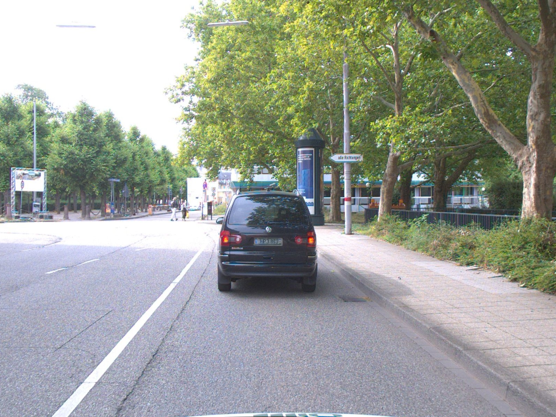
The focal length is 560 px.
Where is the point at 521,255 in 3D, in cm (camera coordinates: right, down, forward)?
(432, 81, 1006)

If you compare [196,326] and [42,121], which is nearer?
[196,326]

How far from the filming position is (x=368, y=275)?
11.1 meters

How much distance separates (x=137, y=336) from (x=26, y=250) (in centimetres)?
1318

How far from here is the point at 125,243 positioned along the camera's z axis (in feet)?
67.6

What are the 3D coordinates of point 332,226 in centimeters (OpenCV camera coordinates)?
(282, 86, 2907)

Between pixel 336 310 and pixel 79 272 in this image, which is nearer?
pixel 336 310

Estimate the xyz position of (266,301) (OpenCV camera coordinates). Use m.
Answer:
(-0.19, 1.42, 9.00)

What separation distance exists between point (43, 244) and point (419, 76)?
48.5ft

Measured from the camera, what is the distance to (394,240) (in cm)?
1828

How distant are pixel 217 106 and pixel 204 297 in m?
20.3

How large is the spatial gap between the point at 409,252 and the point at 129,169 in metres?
50.2

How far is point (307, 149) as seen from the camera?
3009 centimetres

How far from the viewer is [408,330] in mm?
7139

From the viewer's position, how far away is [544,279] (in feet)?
28.8

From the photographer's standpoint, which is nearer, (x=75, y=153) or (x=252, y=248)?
(x=252, y=248)

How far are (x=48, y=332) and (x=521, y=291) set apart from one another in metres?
6.83

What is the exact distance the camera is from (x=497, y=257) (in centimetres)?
1046

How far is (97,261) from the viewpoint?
14.2 m

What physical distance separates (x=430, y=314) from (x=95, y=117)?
46.1 meters

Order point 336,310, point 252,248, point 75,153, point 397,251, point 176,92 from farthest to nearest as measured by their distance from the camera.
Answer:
point 75,153
point 176,92
point 397,251
point 252,248
point 336,310

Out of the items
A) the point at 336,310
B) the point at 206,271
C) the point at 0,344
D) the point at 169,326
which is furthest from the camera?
the point at 206,271

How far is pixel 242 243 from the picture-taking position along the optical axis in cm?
897
